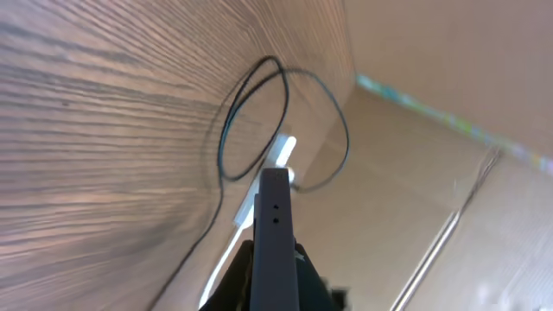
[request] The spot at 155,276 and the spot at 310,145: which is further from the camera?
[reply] the spot at 310,145
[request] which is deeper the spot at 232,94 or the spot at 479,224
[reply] the spot at 479,224
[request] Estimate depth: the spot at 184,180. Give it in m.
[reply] about 0.351 m
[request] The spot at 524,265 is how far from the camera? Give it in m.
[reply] about 0.724 m
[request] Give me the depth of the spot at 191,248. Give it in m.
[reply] about 0.463 m
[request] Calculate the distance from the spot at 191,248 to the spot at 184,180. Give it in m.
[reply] about 0.168 m
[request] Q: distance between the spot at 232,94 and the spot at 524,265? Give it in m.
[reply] about 0.874 m
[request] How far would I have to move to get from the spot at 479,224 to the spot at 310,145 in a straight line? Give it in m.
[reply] about 0.508 m
